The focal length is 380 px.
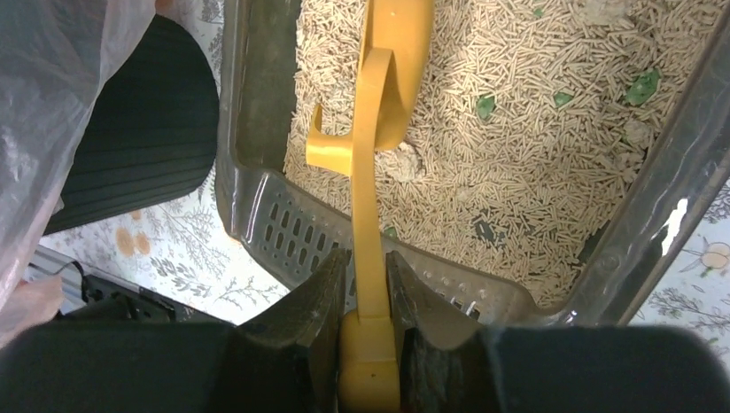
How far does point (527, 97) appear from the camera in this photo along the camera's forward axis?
0.720 feet

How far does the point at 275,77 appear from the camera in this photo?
0.278 metres

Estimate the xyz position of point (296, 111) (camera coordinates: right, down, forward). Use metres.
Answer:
(-0.054, -0.074, 0.301)

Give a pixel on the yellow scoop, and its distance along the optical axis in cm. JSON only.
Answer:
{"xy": [399, 74], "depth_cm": 15.9}

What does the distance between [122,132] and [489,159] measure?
10.14 inches

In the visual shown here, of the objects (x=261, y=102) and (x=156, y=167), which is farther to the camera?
(x=156, y=167)

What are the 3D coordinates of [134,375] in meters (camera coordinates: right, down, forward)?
(-0.019, 0.014, 0.031)

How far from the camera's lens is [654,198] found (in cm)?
14.2

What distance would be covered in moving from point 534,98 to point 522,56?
0.081 feet

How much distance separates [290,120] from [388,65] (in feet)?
0.551

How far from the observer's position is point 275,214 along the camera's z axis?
0.254 meters

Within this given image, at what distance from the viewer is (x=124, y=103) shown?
27.1cm

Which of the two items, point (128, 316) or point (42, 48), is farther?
point (128, 316)

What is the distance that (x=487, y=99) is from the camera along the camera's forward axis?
0.230m

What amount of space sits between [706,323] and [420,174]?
0.184 m

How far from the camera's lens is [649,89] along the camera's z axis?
0.191m

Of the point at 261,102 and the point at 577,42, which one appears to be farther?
the point at 261,102

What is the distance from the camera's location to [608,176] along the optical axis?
0.687 feet
